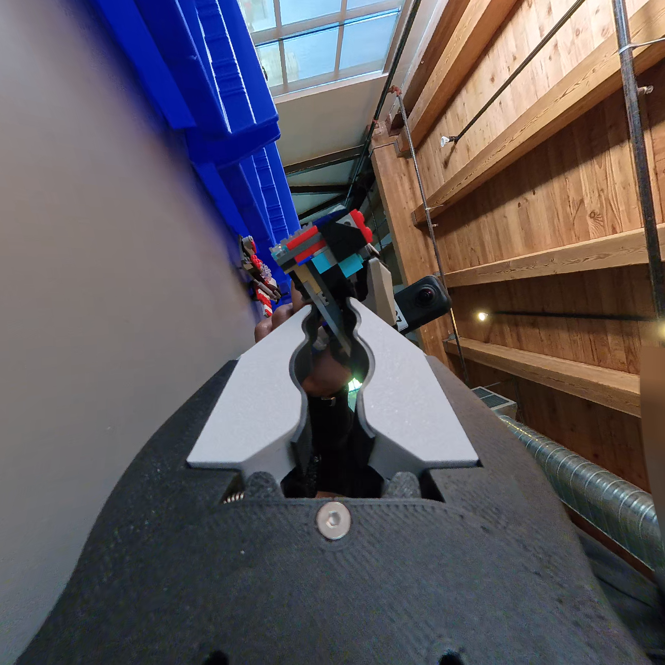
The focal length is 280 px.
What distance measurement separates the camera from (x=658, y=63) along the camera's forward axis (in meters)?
1.754

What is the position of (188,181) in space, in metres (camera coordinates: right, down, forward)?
(-0.142, -0.149, 0.276)

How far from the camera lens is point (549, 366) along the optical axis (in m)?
3.039

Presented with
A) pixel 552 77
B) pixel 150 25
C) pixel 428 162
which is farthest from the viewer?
pixel 428 162

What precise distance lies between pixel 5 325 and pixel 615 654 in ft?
0.459

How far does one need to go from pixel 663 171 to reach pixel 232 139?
2.944 metres

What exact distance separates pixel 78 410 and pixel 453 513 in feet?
0.357

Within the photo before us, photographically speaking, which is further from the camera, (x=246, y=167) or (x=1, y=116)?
(x=246, y=167)

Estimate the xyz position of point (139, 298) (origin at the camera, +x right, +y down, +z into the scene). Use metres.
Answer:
(-0.095, -0.017, 0.137)

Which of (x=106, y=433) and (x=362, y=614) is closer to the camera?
(x=362, y=614)

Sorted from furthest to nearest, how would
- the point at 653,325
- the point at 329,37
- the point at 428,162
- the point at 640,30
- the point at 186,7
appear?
the point at 428,162, the point at 329,37, the point at 653,325, the point at 640,30, the point at 186,7

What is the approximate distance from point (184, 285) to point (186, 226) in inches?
2.82

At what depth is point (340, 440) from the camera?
0.303 meters

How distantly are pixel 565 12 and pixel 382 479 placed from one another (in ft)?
12.093

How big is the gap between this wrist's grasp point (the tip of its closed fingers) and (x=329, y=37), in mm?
4411

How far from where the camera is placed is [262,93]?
28.9cm

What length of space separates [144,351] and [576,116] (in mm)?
3446

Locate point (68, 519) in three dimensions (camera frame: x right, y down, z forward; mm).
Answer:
(-71, 50, 75)

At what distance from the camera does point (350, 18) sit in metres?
2.957

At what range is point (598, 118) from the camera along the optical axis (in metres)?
2.150

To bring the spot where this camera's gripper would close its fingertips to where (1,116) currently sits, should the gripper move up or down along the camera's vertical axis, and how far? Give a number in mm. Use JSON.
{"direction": "up", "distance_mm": 55}

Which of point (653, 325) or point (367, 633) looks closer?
point (367, 633)

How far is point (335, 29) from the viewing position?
3037mm

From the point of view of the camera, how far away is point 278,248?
4.89 inches

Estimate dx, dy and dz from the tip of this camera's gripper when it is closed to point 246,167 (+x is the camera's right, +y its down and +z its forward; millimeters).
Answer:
(-164, -299, 380)

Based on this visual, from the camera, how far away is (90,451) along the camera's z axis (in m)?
0.087

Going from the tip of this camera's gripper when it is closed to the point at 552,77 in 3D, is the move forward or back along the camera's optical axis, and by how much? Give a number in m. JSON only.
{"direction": "forward", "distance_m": 2.231}
